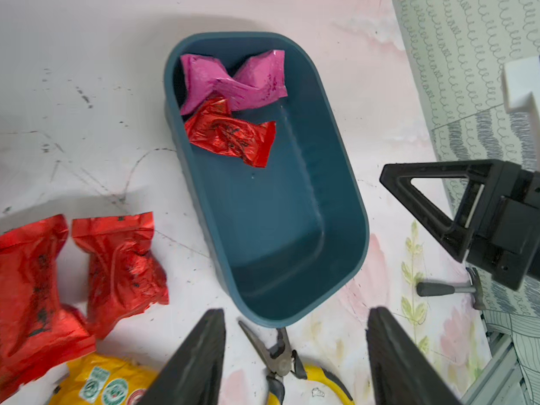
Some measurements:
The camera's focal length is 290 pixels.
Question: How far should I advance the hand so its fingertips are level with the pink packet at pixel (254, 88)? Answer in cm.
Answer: 21.6 cm

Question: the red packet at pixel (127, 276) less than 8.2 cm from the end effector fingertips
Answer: no

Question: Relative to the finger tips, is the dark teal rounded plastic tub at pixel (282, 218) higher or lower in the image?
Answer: higher

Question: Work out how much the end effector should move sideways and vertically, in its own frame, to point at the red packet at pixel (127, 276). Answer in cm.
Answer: left: 12.4 cm; down: 8.0 cm

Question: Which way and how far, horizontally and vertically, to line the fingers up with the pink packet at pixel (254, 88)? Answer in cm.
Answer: left: 4.0 cm; up: 2.0 cm

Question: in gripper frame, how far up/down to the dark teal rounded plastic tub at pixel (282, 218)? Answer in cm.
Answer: down: 11.6 cm

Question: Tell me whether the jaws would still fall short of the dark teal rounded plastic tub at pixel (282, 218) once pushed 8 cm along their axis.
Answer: yes

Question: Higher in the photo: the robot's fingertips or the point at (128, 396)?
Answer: the robot's fingertips

